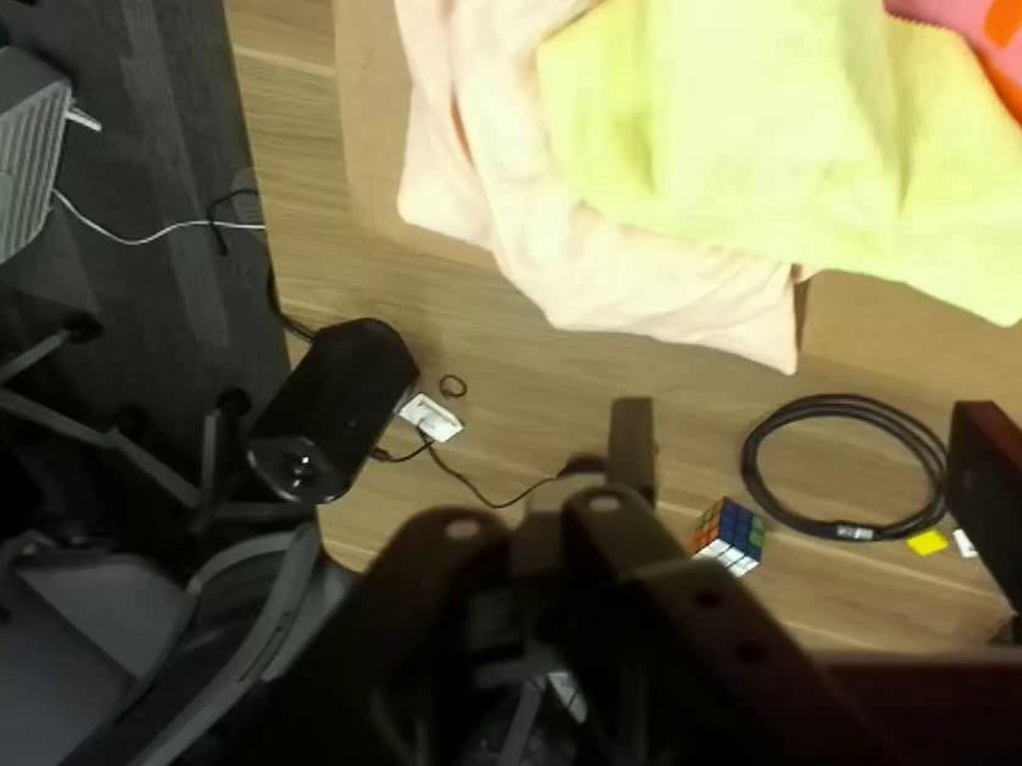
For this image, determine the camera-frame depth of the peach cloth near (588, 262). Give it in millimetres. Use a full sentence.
In camera coordinates, the peach cloth near (588, 262) has a depth of 402 mm.

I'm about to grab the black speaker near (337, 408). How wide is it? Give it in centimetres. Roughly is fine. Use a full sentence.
Measured across, the black speaker near (337, 408) comes to 11 cm.

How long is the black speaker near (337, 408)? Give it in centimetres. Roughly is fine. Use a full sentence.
The true length of the black speaker near (337, 408), not its pixel size, is 20 cm.

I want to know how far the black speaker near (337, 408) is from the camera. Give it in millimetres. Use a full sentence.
Along the camera's viewing axis, the black speaker near (337, 408) is 888 mm out.

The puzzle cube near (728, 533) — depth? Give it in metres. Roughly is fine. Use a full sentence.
The puzzle cube near (728, 533) is at a depth of 0.99 m.

